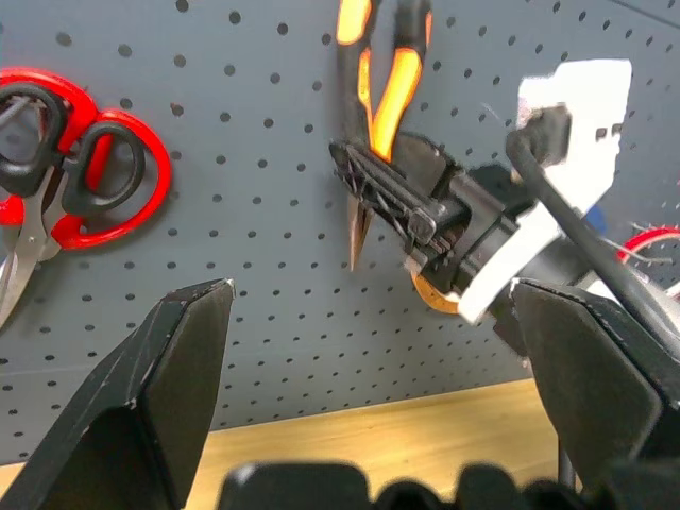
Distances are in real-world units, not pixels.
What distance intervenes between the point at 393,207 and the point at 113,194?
0.137 m

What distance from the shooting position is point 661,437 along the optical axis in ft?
0.200

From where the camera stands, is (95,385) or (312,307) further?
(312,307)

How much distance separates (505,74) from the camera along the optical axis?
0.271 meters

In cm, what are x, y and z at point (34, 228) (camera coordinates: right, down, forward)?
(-15.4, -1.4, 20.9)

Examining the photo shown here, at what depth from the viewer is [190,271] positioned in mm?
271

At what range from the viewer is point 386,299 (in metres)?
0.348

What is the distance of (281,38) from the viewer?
8.39 inches

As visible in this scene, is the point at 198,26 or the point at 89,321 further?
the point at 89,321

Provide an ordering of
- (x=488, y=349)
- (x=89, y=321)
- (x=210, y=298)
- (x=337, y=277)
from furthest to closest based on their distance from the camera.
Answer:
1. (x=488, y=349)
2. (x=337, y=277)
3. (x=89, y=321)
4. (x=210, y=298)

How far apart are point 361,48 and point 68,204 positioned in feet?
0.549

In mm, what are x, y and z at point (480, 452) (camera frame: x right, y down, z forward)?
(139, 192, 406)

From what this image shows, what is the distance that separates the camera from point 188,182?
237 millimetres

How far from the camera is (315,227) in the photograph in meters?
0.284

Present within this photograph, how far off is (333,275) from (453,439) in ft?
0.740

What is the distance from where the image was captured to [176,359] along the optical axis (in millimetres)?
72

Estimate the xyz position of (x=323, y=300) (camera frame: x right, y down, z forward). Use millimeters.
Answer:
(-12, 34, 326)

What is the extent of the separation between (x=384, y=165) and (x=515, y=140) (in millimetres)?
74

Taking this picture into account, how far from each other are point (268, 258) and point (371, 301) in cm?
10.0

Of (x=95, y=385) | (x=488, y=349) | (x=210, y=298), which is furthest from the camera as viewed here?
(x=488, y=349)

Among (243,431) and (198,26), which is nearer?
(198,26)

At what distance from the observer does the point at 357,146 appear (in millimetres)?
221

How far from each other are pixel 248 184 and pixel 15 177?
0.112 meters
